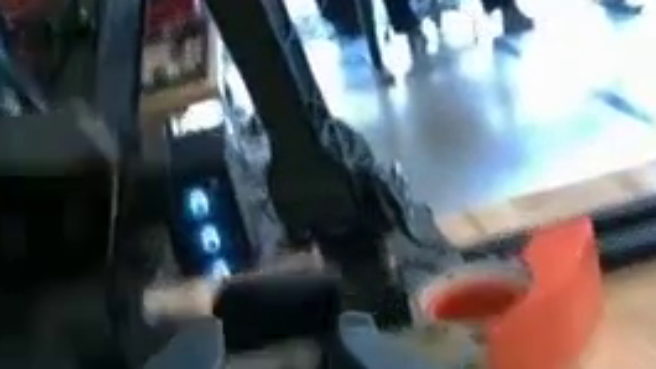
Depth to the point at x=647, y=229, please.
About 602 millimetres.
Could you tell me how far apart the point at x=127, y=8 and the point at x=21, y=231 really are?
About 171 millimetres.
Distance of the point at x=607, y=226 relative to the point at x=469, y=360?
About 199 millimetres.
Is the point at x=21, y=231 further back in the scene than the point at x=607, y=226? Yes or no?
No.
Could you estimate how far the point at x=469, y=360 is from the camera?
About 474 millimetres.
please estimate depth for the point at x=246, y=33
About 528 millimetres.
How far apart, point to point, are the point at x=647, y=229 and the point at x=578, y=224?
About 86 millimetres.
